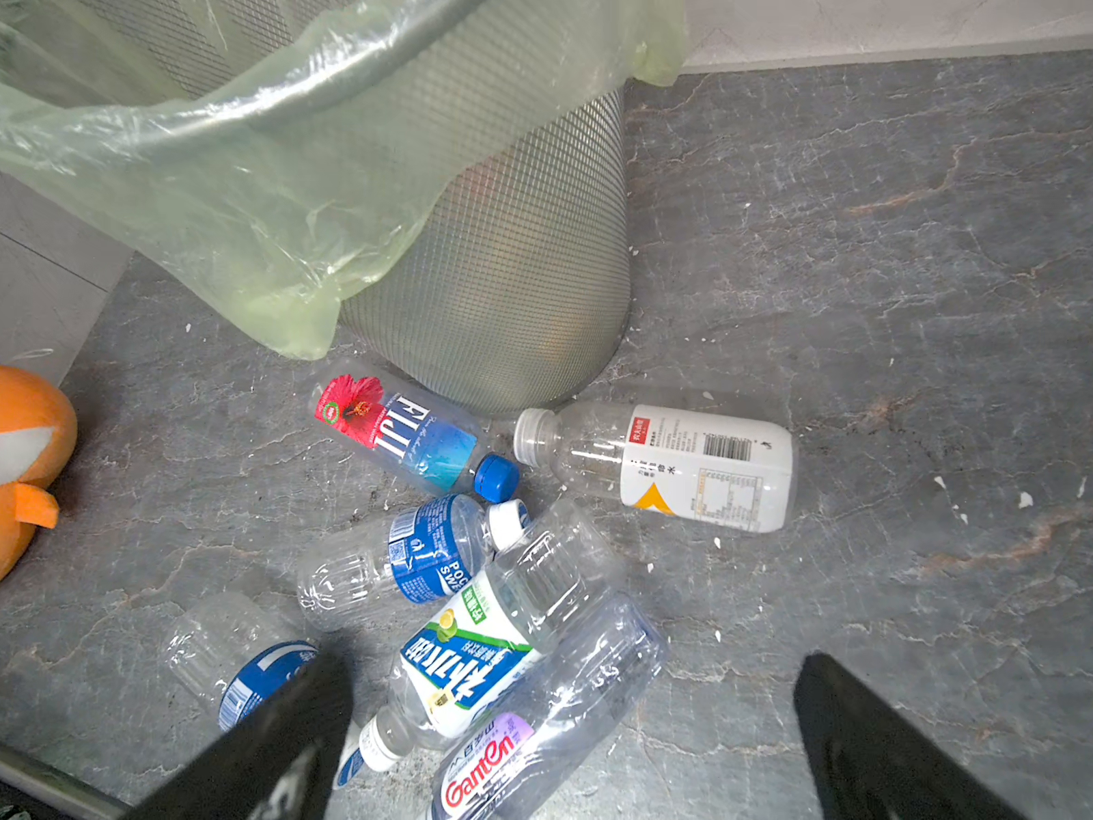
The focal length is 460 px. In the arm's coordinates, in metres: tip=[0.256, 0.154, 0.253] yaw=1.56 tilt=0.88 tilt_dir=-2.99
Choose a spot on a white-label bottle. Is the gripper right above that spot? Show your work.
White-label bottle: at (679, 462)
Where the gripper would land: (649, 637)
Error right in the image ~ 0.025 m
Error up in the image ~ 0.093 m
Image right, in the arm's axes = (cos(yaw), sin(yaw)) = (cos(1.56), sin(1.56)) = (0.011, 1.000)
Image up, in the arm's axes = (-sin(yaw), cos(yaw)) = (-1.000, 0.011)
Move = error right * image right + error up * image up = 0.025 * (0.011, 1.000) + 0.093 * (-1.000, 0.011) = (-0.093, 0.026) m
Target = tip + move = (0.256, 0.154) + (-0.093, 0.026) = (0.163, 0.180) m
Length of the move = sqrt((-0.093)**2 + 0.026**2) = 0.097 m
Lined up (within 0.02 m)? 0.097 >= 0.02, so no
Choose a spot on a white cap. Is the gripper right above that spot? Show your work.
White cap: at (529, 422)
Where the gripper would land: (649, 637)
Error right in the image ~ -0.081 m
Error up in the image ~ 0.134 m
Image right, in the arm's axes = (cos(yaw), sin(yaw)) = (cos(1.56), sin(1.56)) = (0.011, 1.000)
Image up, in the arm's axes = (-sin(yaw), cos(yaw)) = (-1.000, 0.011)
Move = error right * image right + error up * image up = -0.081 * (0.011, 1.000) + 0.134 * (-1.000, 0.011) = (-0.135, -0.080) m
Target = tip + move = (0.256, 0.154) + (-0.135, -0.080) = (0.121, 0.074) m
Length of the move = sqrt((-0.135)**2 + (-0.080)**2) = 0.157 m
Lined up (within 0.02 m)? 0.157 >= 0.02, so no
